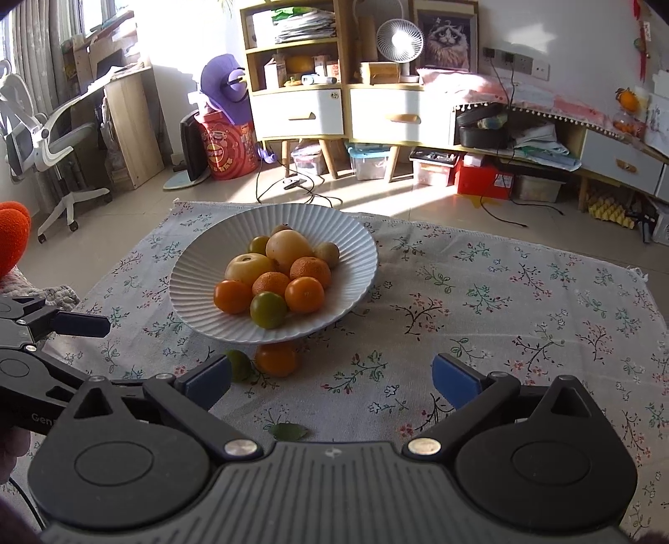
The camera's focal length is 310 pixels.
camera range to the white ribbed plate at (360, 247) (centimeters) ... 30.9
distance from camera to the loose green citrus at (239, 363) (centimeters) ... 23.7
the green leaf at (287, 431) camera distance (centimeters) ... 20.7
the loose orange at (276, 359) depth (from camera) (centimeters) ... 23.5
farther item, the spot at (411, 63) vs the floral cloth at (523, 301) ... spot at (411, 63)
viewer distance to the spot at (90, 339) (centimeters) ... 27.0
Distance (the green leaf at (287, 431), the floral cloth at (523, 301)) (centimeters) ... 25.8
